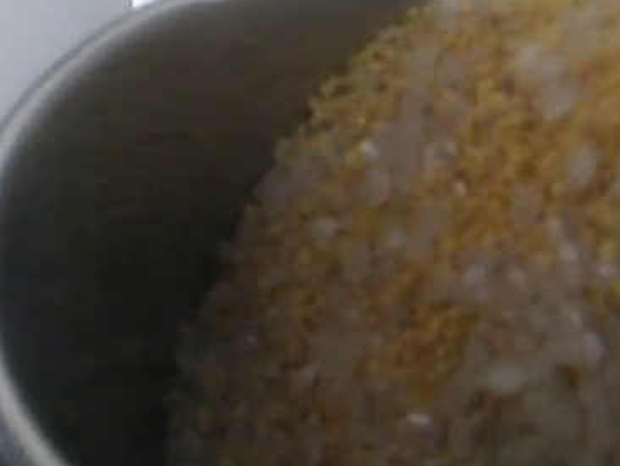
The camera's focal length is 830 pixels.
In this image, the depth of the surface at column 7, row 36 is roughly 0.90 m.
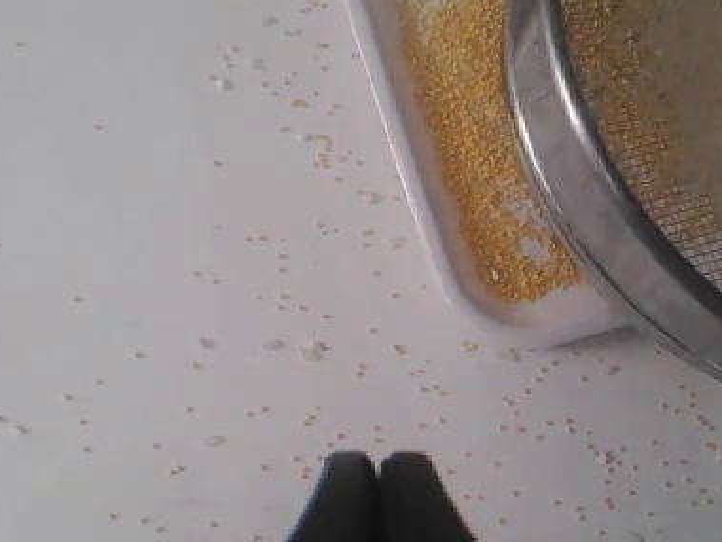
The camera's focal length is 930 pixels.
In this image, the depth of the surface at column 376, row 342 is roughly 0.30 m.
